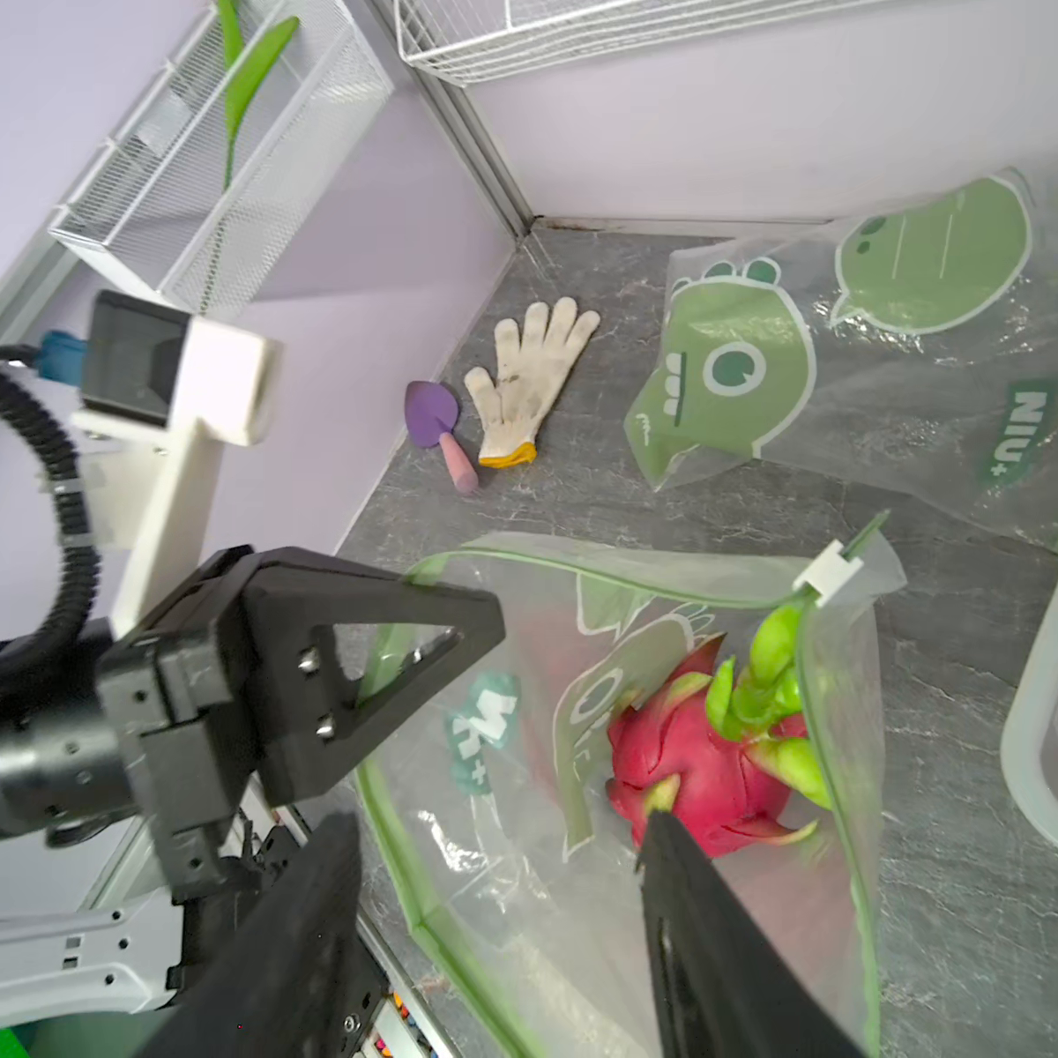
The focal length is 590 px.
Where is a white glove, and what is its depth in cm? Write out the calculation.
Position in the image: (532, 365)
Edges: (479, 461), (549, 314)
Size in the image = √((549 − 479)² + (461 − 314)²) = 163 px
Physical size ≈ 19.4 cm
Depth = focal length × physical size ÷ size in the image = 590 × 19.4 ÷ 163 = 70.2 cm
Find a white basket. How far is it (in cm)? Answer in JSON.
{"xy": [210, 262], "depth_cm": 45.4}
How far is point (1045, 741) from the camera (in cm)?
27.0
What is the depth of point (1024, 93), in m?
0.400
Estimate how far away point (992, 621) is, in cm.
37.6
